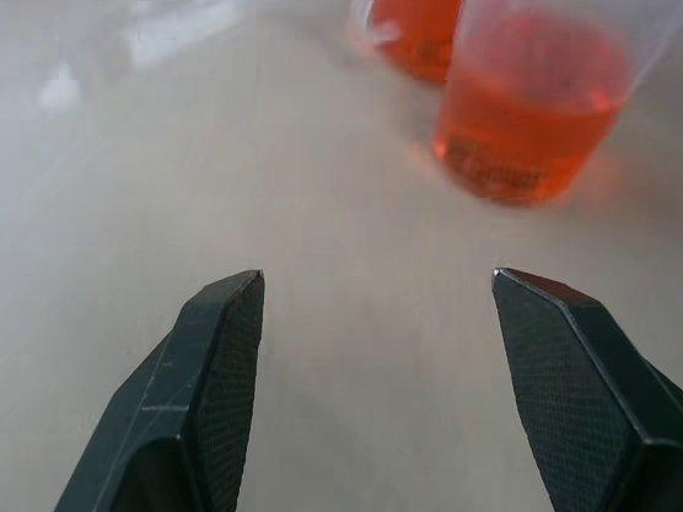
Quick check: how far is the spot at <202, 298> from the spot at <329, 90>? Report lengths in m. Digits only. Answer: 0.160
Of the spot at <202, 298> and the spot at <573, 167>, which has the smaller depth? Answer: spot at <202, 298>
distance from camera to the spot at <466, 90>? Report lengths in m. Digits only. Answer: 0.179
